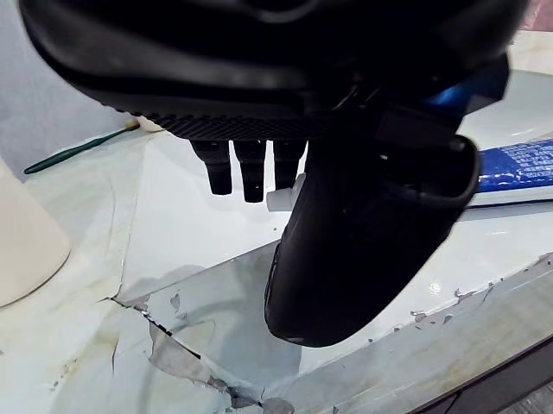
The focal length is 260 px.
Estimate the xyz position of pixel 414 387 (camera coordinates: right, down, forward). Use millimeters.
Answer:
(74, 99, 153)

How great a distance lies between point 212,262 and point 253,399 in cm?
8.1

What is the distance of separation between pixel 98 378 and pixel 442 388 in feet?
0.673

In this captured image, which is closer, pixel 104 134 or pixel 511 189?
pixel 511 189

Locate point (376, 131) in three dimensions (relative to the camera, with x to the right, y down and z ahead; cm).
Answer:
(1.7, -1.7, 4.9)

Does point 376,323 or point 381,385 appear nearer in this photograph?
point 376,323

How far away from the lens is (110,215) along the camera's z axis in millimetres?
231

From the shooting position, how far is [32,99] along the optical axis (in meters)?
0.390

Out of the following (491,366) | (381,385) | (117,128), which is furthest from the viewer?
(117,128)

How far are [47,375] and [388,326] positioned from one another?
15.7cm

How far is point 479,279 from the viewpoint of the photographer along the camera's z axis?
114 mm

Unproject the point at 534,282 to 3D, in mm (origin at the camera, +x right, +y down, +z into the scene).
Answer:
(122, 31, 128)

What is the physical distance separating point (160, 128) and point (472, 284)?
453 mm

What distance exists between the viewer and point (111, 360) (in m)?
0.120

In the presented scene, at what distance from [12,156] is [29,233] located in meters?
0.407

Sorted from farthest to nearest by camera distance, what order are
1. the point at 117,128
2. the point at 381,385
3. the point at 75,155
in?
the point at 117,128
the point at 75,155
the point at 381,385

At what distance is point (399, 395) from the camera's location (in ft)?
0.495

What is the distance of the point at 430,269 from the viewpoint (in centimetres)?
12.2

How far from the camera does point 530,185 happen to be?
138mm

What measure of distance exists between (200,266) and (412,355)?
0.407 ft

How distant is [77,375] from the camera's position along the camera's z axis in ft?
0.386

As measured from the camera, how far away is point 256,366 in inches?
4.16

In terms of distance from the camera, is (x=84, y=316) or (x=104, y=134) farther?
(x=104, y=134)
